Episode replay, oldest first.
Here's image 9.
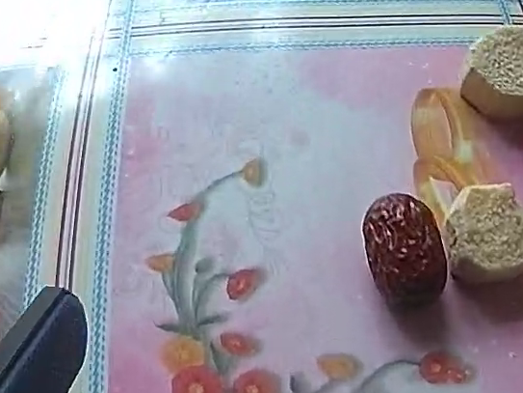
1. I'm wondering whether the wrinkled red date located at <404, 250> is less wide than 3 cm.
yes
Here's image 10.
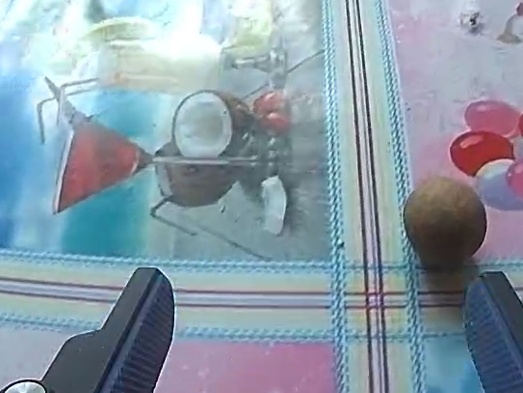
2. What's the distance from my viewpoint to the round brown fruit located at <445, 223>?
Close to 14.7 cm.
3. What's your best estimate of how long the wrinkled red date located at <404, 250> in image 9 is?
Around 2.9 cm long.
